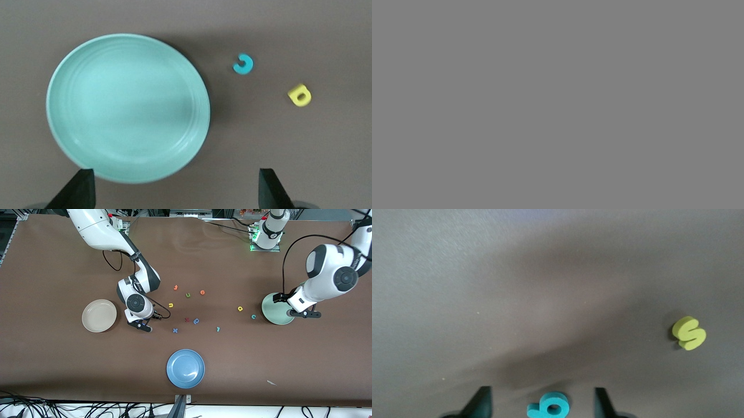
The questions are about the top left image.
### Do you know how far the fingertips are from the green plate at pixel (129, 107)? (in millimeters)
~208 millimeters

